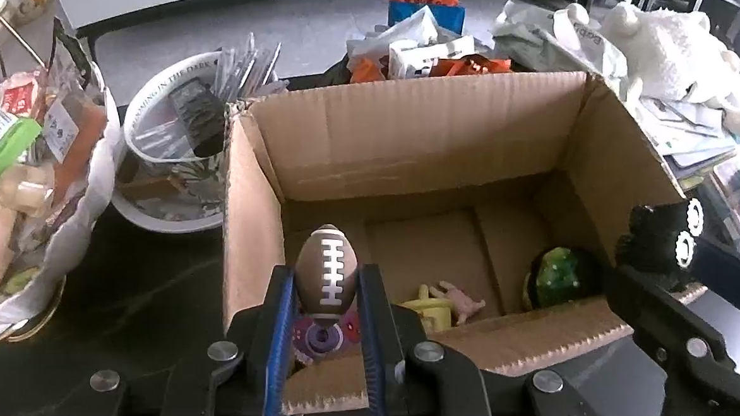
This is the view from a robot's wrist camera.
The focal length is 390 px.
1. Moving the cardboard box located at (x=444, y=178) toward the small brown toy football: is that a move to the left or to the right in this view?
Left
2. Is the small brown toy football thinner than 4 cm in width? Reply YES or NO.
YES
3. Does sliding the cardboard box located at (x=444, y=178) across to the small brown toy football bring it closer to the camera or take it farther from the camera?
Closer
